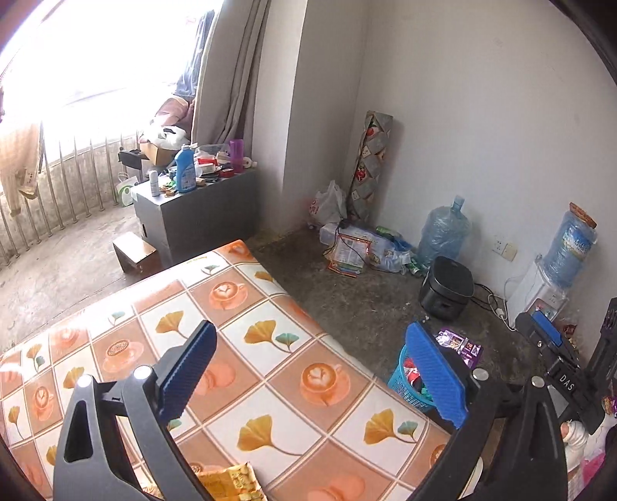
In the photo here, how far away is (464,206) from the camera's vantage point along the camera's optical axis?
1.147 meters

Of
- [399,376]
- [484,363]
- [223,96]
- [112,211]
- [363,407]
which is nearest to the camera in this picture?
[363,407]

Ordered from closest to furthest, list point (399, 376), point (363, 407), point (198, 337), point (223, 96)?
1. point (198, 337)
2. point (363, 407)
3. point (399, 376)
4. point (223, 96)

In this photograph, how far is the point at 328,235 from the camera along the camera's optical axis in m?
1.308

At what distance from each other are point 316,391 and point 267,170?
117.7 centimetres

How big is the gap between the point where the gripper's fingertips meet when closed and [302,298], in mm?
895

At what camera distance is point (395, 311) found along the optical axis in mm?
1012

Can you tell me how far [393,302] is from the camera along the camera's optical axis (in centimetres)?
105.2

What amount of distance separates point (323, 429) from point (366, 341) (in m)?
0.701

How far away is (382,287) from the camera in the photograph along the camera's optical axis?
1.127 meters

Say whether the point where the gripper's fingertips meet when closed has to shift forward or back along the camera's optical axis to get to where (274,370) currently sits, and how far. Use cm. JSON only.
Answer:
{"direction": "forward", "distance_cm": 13.5}

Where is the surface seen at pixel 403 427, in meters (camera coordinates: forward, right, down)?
(0.211, 0.111, 0.198)

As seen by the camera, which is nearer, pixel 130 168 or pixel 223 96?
pixel 223 96

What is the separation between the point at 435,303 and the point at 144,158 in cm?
187.9

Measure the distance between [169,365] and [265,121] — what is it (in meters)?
1.279

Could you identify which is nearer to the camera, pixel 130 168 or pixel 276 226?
pixel 276 226

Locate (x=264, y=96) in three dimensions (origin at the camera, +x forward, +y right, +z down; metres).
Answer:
(1.011, -0.233, -0.853)

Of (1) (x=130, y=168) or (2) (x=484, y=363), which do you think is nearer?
(2) (x=484, y=363)

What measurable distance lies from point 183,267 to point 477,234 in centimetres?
146.0

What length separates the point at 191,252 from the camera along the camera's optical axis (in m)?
0.960

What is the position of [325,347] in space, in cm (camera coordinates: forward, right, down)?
(30.3, 2.2, 11.8)

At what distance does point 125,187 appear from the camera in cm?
150.1

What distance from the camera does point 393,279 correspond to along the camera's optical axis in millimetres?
1191

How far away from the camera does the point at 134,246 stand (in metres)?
0.852

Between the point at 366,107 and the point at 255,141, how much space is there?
0.735 metres

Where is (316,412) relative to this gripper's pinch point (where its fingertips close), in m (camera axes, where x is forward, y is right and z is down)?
(0.096, 0.008, 0.137)

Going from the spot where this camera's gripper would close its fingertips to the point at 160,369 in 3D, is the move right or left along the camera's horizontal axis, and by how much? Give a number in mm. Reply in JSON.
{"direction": "left", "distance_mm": 54}
